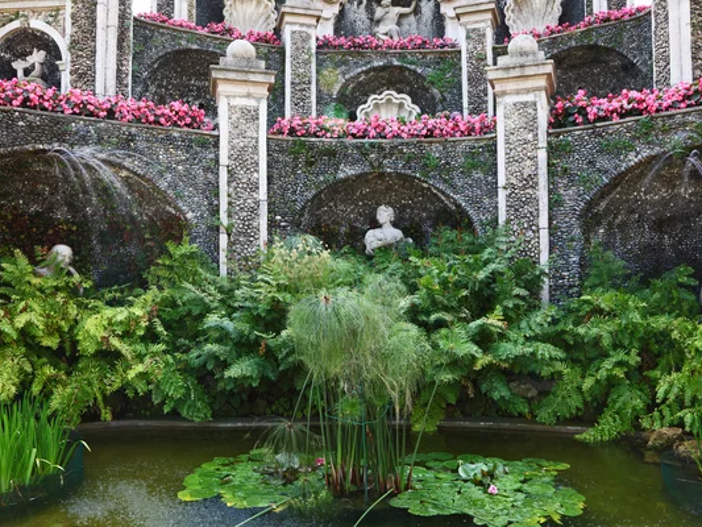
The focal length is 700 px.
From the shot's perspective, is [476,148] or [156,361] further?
[476,148]

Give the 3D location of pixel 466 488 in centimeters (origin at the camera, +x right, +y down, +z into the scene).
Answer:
(92, 178, 554)

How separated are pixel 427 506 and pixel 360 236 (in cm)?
766

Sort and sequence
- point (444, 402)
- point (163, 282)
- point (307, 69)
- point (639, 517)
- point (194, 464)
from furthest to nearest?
point (307, 69) > point (163, 282) > point (444, 402) > point (194, 464) > point (639, 517)

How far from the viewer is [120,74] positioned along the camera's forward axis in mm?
13971

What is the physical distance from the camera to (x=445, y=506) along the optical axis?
5149 millimetres

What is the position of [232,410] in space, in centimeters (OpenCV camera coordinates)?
(-140, 174, 832)

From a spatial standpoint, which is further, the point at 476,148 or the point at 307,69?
the point at 307,69

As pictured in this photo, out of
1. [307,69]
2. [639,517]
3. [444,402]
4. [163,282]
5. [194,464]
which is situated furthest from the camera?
[307,69]

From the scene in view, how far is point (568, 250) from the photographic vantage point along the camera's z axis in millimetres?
10612

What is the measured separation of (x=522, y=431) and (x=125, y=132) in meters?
7.31

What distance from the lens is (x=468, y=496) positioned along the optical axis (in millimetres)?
5367

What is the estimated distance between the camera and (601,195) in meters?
10.7

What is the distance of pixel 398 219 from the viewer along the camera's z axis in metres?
12.4

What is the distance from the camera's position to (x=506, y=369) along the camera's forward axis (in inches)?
331

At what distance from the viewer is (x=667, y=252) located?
11164mm

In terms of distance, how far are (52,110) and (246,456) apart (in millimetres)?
6770

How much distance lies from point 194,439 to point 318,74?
10384 mm

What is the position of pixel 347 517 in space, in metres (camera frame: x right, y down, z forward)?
(-0.03, 1.82, 5.02)

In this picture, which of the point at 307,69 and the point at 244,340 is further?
the point at 307,69

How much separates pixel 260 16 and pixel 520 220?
9964mm

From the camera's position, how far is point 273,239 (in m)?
11.1

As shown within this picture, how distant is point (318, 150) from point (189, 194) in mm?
2215
